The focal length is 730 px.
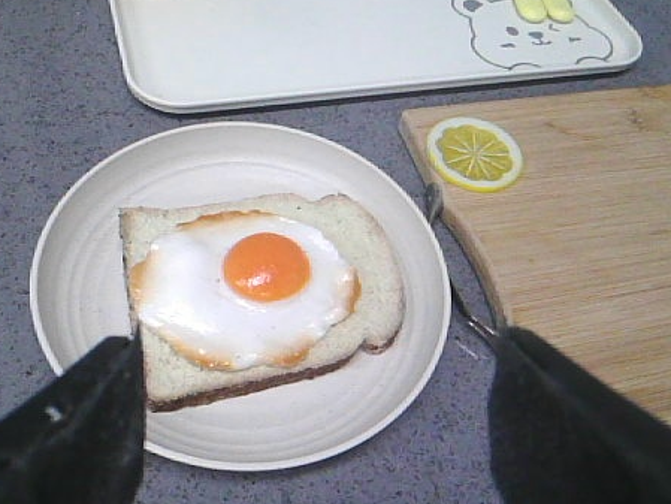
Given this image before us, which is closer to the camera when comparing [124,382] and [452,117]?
[124,382]

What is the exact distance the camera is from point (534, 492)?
0.098 metres

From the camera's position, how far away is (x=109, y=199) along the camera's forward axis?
380 millimetres

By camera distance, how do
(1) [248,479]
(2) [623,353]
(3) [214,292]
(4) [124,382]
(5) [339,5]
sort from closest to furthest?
1. (4) [124,382]
2. (1) [248,479]
3. (3) [214,292]
4. (2) [623,353]
5. (5) [339,5]

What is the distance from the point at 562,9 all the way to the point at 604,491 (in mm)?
551

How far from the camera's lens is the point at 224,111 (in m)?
0.452

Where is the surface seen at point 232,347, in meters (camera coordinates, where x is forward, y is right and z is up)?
(0.329, -0.046, -0.043)

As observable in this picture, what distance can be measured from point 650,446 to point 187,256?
0.289 meters

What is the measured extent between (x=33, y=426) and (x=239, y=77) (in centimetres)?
41.4

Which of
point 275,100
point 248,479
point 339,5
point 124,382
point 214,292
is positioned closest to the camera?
point 124,382

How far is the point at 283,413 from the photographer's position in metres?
0.337

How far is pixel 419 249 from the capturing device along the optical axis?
1.257ft

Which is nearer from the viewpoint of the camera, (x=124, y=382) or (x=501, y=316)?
(x=124, y=382)

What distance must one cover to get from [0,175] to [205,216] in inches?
4.75

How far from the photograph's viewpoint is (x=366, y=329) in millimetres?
353

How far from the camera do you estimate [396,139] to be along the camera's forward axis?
1.520 ft

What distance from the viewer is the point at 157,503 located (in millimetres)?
307

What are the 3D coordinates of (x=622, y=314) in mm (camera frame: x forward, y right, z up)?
(387, 148, -32)

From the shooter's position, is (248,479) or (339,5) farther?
(339,5)

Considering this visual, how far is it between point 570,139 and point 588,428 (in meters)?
0.407

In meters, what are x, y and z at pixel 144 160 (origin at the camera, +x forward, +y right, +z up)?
(0.391, -0.103, 0.049)

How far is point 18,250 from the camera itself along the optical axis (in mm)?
369

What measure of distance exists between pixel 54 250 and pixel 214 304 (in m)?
0.082
